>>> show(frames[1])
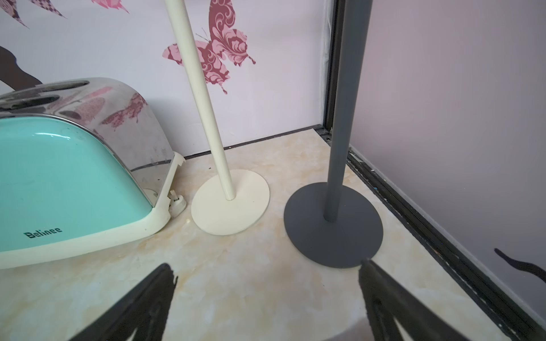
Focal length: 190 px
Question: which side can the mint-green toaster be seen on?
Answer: left

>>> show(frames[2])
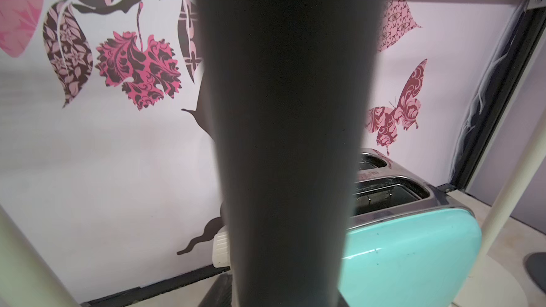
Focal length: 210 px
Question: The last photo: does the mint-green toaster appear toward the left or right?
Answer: right

